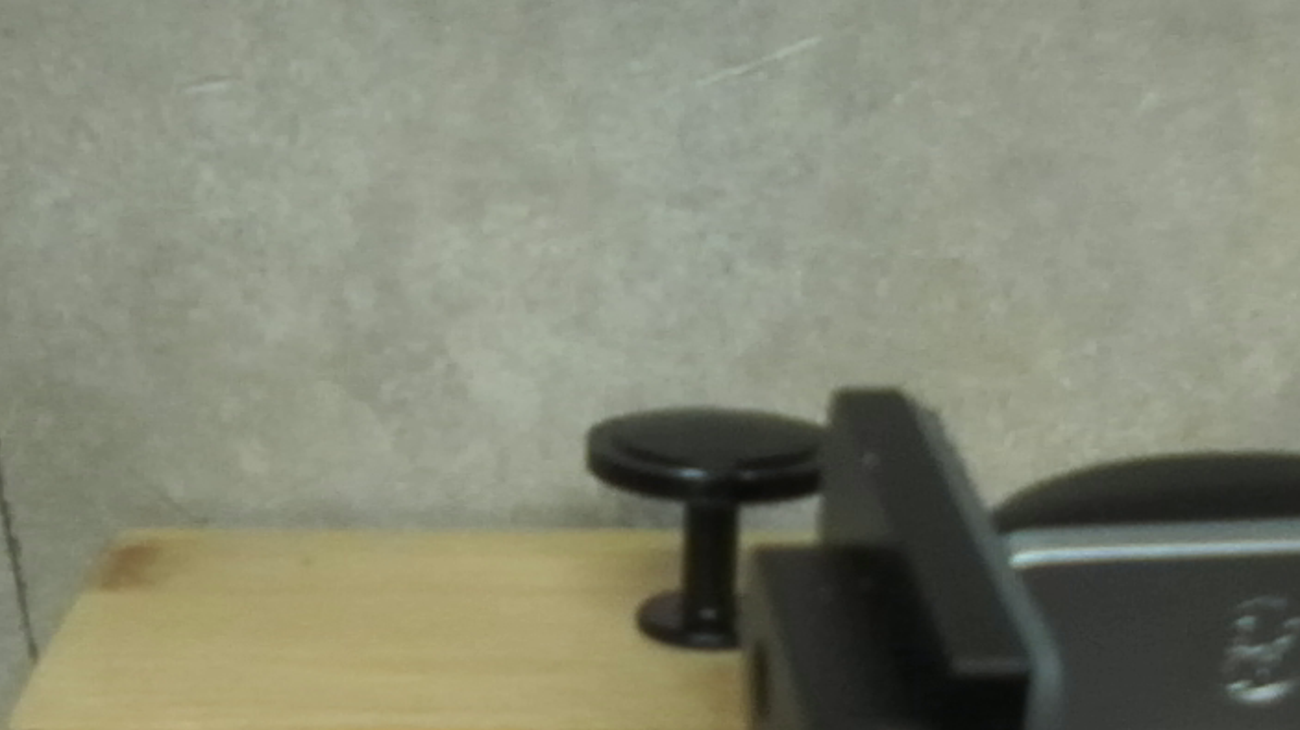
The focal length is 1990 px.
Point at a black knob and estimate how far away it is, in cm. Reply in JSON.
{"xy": [711, 462], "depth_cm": 23.0}
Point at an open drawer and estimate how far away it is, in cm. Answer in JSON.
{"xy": [363, 660], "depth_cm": 23.8}
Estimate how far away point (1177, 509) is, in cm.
16.4
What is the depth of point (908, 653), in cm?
12.8
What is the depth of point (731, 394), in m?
0.28
